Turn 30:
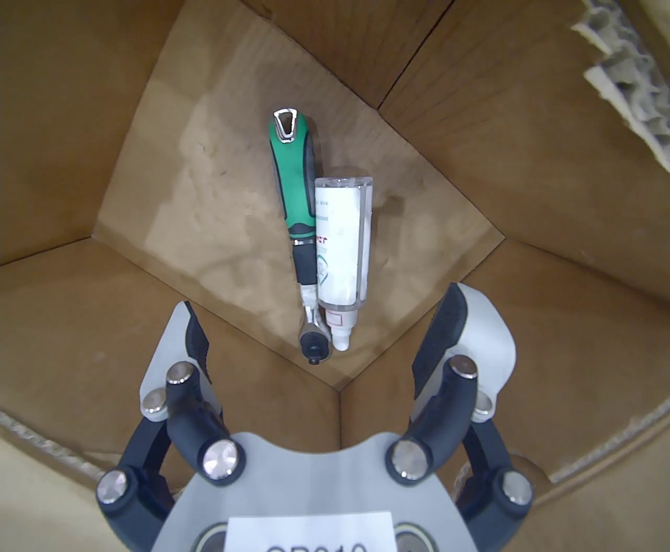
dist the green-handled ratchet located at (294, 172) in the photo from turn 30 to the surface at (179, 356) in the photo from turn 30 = 5.0 in
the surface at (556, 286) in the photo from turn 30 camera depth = 5.7 in
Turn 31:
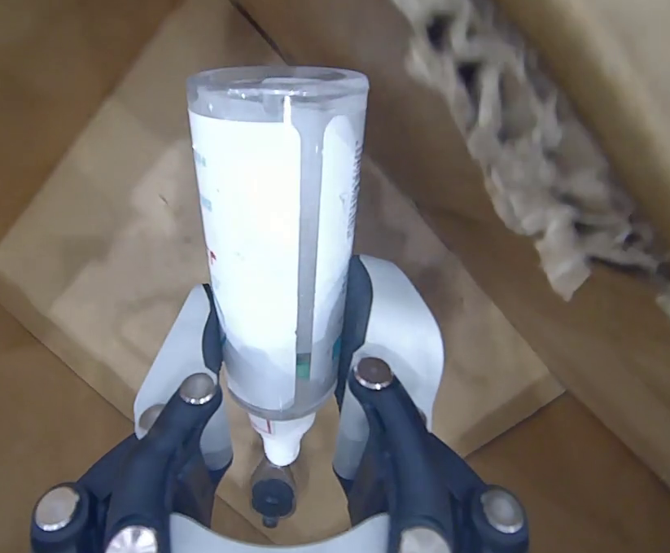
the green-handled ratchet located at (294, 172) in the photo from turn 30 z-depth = 6.5 in
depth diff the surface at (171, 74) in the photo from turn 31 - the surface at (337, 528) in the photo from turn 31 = -3.2 in
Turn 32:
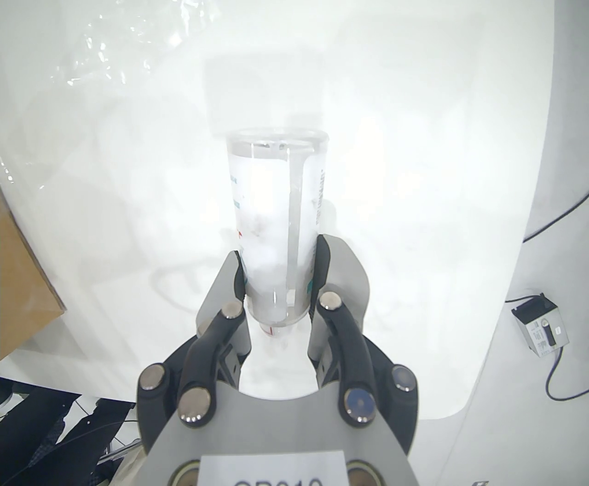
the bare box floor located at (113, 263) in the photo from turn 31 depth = 8.3 in
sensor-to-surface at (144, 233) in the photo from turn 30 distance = 8.3 in
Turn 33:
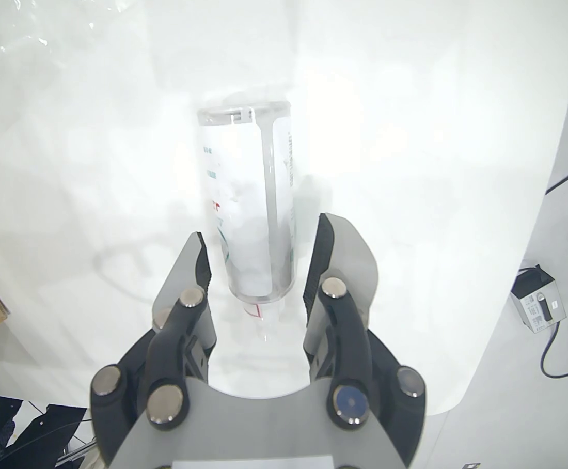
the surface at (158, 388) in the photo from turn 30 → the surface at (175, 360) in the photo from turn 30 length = 0.4 in
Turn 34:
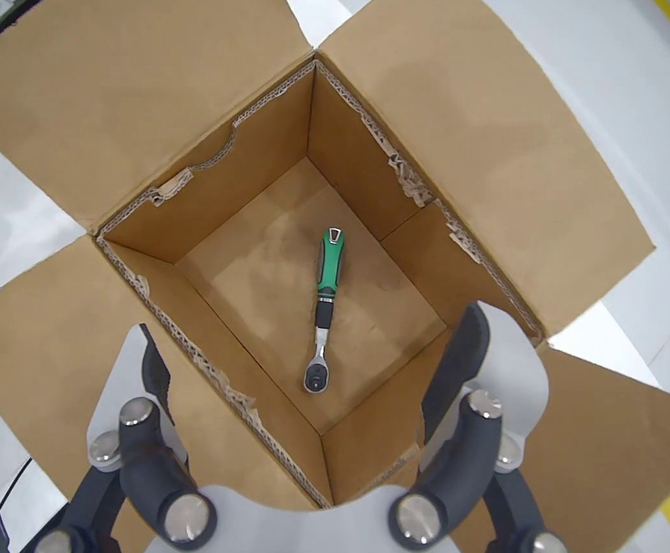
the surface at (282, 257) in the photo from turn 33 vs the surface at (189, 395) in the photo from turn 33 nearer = the surface at (189, 395) in the photo from turn 33
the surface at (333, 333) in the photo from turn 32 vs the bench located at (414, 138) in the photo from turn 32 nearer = the surface at (333, 333) in the photo from turn 32
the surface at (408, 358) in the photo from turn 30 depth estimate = 8.6 in
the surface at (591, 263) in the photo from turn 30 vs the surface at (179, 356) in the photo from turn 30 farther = the surface at (591, 263) in the photo from turn 30
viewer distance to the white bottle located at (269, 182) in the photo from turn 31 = 3.2 in
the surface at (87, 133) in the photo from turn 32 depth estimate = 5.8 in
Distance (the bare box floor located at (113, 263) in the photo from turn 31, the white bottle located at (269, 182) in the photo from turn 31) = 6.8 in
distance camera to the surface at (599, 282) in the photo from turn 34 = 10.0 in
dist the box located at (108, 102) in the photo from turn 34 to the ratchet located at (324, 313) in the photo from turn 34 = 10.9 in
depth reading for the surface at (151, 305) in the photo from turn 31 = 8.6 in
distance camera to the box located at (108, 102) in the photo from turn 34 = 8.0 in
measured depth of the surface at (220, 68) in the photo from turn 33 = 4.3 in
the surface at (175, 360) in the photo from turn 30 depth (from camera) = 3.4 in
